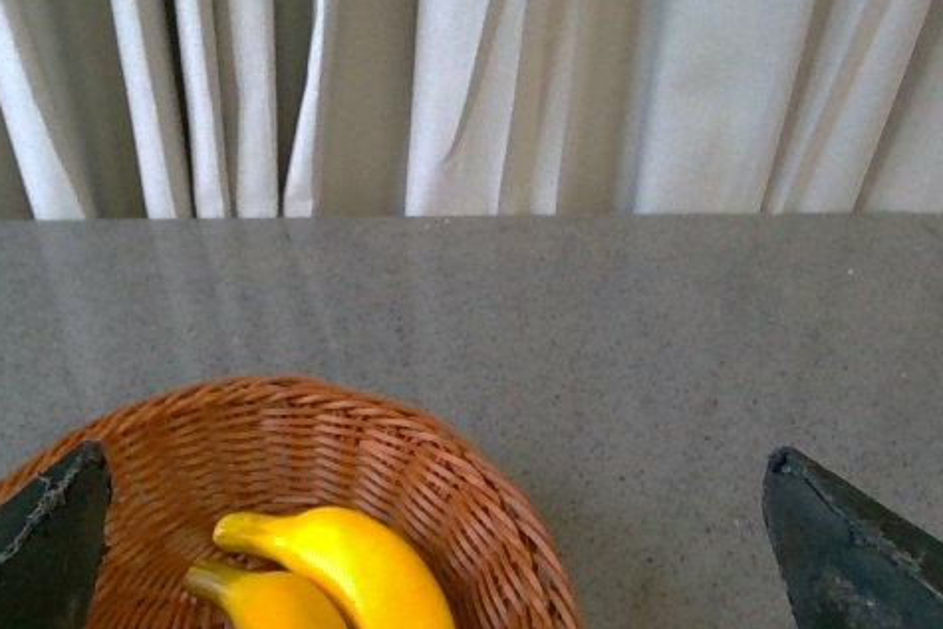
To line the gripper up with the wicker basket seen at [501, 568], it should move 4.1 cm to the right and 17.1 cm down.
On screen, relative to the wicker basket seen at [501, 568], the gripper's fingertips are higher.
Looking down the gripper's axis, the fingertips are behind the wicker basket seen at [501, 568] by 13.1 cm.
